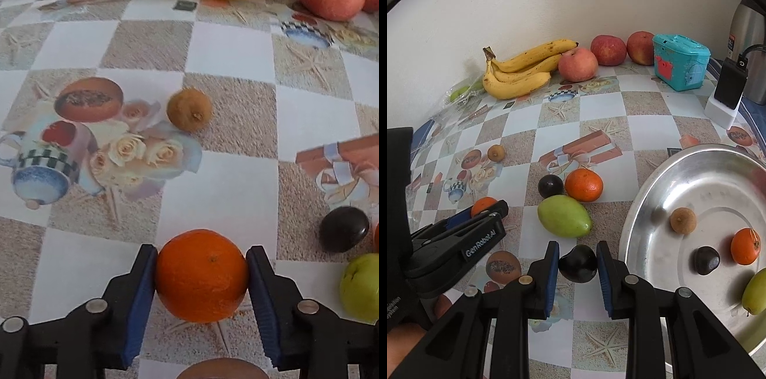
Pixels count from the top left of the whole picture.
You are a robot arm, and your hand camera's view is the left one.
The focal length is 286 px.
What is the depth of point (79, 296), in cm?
13.5
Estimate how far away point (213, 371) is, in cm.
12.2
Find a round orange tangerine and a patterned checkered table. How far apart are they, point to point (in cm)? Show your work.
Round orange tangerine: pixel (202, 275), depth ~ 10.7 cm
Patterned checkered table: pixel (231, 110), depth ~ 18.5 cm
Gap across the image ~ 8.5 cm
Depth gap = 18.5 - 10.7 = 7.8 cm
Straight-line distance = sqrt(gap across the image**2 + depth gap**2) = sqrt(8.5**2 + 7.8**2) = 11.5 cm
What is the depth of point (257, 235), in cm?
15.3
